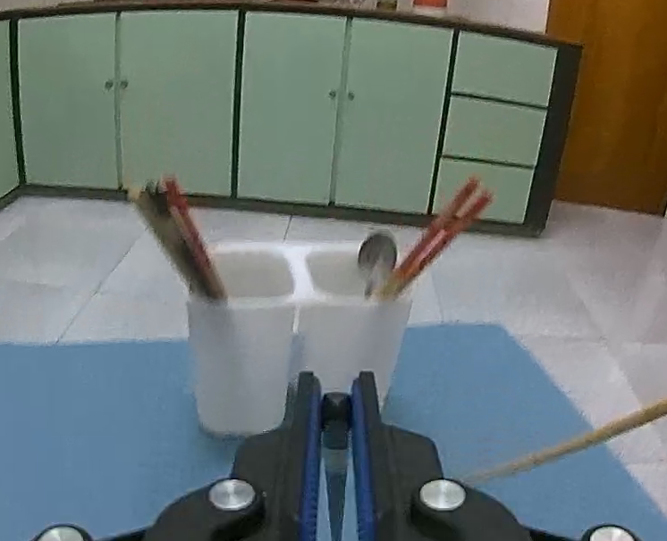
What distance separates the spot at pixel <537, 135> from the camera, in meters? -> 1.853 meters.
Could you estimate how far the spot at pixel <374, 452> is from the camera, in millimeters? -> 91 millimeters.
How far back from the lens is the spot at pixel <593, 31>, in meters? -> 2.148 meters.
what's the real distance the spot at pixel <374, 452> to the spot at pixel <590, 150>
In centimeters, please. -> 271.1 centimeters.
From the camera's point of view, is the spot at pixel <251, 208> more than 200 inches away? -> No.
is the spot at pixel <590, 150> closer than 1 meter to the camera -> No.
